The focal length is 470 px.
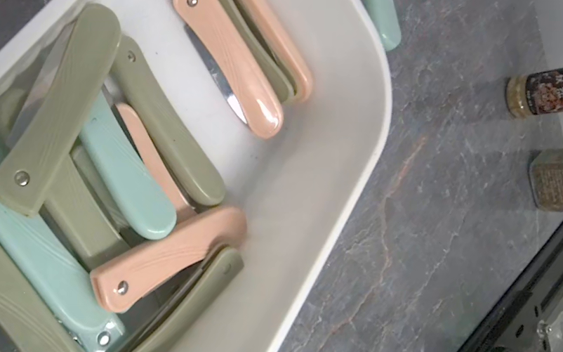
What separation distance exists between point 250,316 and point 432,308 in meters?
0.230

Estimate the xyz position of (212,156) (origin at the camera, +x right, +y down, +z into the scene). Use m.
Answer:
(-0.042, -0.011, 0.270)

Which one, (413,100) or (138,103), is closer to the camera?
(138,103)

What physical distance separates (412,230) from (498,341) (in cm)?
13.8

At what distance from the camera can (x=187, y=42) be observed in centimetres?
26.4

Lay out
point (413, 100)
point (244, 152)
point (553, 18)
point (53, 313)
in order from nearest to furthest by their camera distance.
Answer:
point (53, 313) → point (244, 152) → point (413, 100) → point (553, 18)

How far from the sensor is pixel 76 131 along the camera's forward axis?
0.189 meters

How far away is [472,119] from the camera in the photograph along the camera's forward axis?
47.4 centimetres

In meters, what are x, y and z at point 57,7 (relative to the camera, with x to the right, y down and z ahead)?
(-0.078, -0.055, 0.151)

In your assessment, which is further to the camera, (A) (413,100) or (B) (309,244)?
(A) (413,100)

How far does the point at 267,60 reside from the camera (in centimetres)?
27.6

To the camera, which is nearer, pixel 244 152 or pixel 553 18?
pixel 244 152

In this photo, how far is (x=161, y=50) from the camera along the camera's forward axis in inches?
9.87

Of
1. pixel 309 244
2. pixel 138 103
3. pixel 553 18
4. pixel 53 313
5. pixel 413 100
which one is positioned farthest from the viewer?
pixel 553 18

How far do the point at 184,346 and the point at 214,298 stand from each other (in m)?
0.028

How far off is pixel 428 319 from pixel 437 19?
23.4cm

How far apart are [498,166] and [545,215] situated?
100 mm

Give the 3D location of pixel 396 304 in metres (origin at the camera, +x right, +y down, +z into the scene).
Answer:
(0.081, 0.091, 0.389)

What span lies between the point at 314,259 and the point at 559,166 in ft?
1.231

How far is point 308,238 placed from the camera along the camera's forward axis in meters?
0.256

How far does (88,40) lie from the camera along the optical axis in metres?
0.198

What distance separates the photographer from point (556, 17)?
572mm

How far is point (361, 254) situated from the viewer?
36.4 cm
